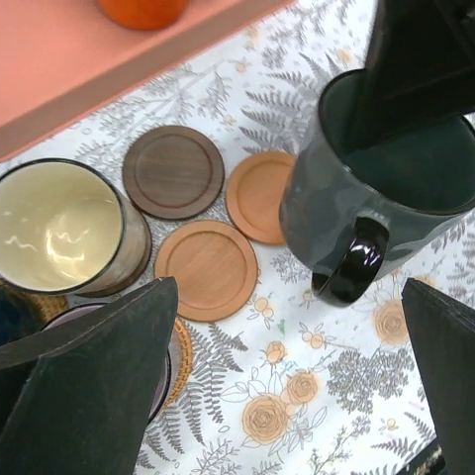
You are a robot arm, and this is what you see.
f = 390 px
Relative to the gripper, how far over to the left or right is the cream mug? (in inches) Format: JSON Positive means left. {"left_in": 7.5}
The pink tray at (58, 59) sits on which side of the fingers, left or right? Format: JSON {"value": "left"}
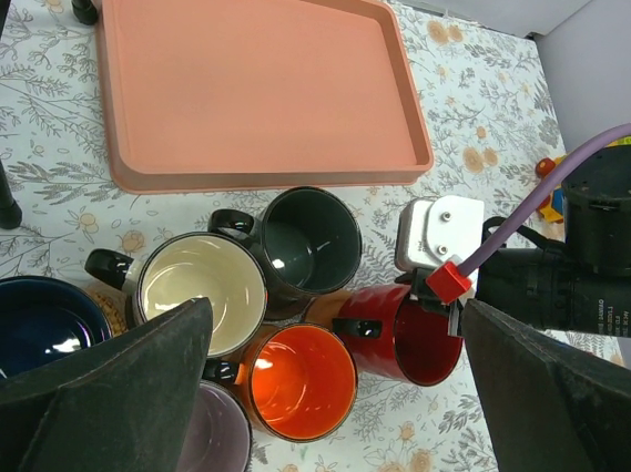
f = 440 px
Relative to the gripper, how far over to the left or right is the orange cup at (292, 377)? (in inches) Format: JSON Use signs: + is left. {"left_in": 1.8}
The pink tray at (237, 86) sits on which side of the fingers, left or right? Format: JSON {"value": "left"}
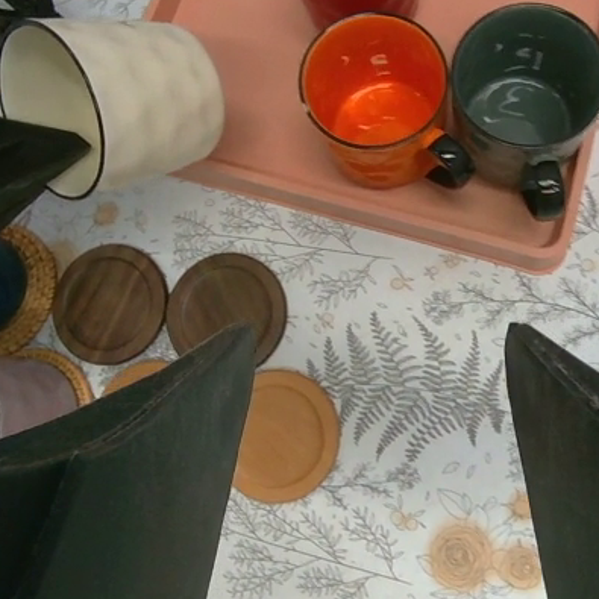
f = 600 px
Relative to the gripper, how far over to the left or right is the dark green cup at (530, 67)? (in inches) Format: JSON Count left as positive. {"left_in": -3.8}
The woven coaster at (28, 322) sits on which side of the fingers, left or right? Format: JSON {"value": "left"}
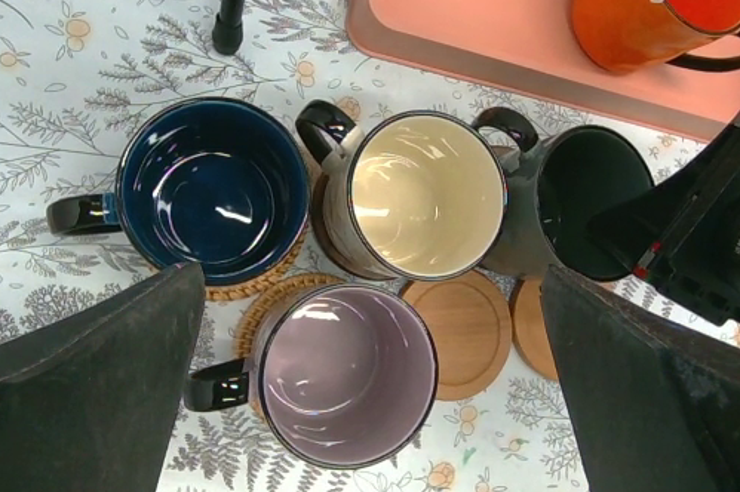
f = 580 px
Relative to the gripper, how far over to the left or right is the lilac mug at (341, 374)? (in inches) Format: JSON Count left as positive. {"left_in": 0.8}
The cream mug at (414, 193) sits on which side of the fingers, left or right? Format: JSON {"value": "right"}
